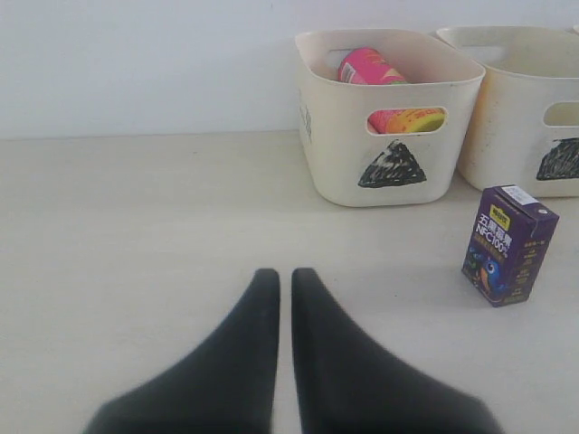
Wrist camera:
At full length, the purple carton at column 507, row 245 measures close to 94 millimeters.
